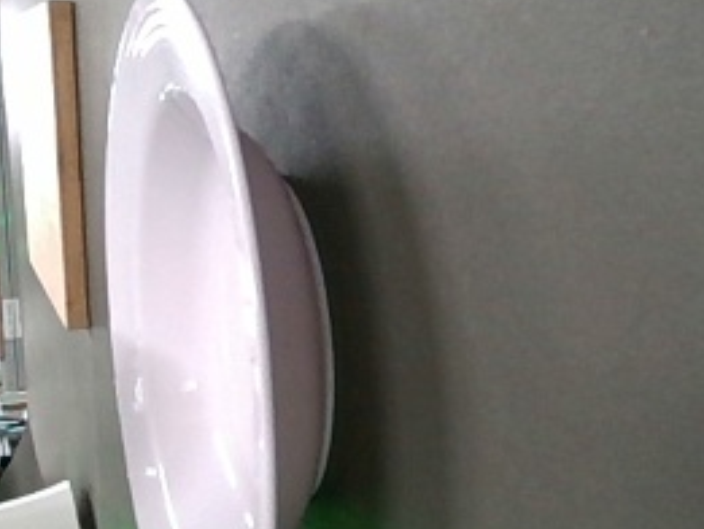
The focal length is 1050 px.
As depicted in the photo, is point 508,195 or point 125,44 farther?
point 125,44

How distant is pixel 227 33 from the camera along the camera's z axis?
372 millimetres

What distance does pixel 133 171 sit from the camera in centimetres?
38.3

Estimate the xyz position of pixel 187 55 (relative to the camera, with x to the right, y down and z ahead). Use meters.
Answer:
(-0.041, -0.052, 0.266)

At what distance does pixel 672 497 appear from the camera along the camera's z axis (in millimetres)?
153

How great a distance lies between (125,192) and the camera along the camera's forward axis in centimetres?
39.2

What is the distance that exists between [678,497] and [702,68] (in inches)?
2.47

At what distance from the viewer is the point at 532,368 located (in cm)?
18.9

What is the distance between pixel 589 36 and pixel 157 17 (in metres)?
0.17

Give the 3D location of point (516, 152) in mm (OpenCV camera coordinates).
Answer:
(30, -20, 191)

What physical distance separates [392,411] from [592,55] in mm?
110

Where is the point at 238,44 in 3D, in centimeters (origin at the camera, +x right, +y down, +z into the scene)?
(-3.8, -7.4, 35.8)

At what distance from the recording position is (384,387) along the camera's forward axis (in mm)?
254

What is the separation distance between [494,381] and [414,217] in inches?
1.87

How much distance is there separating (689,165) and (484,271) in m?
0.06

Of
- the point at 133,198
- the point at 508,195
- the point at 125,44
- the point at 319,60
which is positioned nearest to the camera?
the point at 508,195

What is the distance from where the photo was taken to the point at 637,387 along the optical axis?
161 mm

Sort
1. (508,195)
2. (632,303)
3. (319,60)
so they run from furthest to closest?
(319,60), (508,195), (632,303)

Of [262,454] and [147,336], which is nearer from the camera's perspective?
[262,454]

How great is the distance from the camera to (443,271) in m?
0.22

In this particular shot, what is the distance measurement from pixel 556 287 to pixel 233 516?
0.638 ft

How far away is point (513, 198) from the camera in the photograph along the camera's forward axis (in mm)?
192

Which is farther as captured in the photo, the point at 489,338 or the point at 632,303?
the point at 489,338
